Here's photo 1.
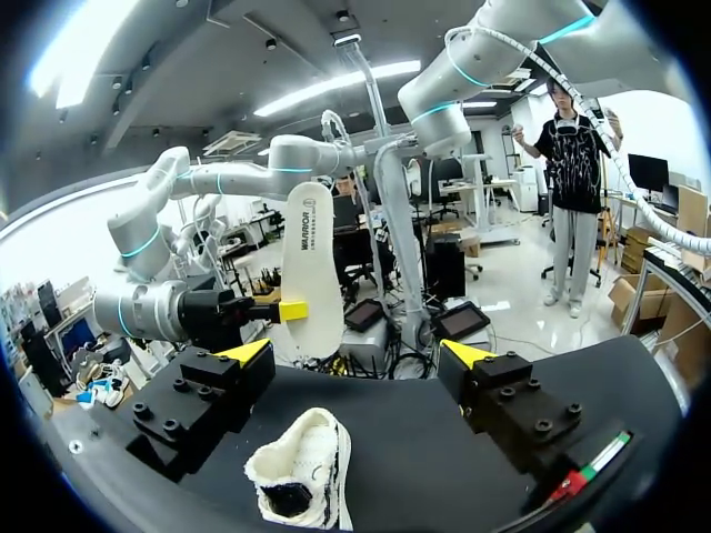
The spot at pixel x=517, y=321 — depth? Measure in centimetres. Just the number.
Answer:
141
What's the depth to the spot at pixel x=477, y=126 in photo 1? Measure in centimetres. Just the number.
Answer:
470
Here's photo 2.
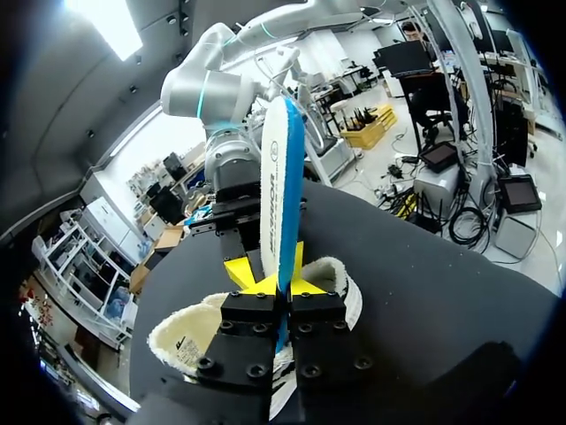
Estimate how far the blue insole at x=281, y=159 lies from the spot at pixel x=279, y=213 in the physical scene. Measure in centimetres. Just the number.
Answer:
3
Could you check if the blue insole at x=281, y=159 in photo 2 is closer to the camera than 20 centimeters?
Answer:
yes
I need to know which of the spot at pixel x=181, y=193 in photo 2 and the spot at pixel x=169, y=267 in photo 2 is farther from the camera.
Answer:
spot at pixel x=181, y=193 in photo 2
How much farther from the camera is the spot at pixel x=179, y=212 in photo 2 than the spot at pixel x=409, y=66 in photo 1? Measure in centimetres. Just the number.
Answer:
98
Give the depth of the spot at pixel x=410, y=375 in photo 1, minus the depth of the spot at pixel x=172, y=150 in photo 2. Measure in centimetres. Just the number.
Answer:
-277
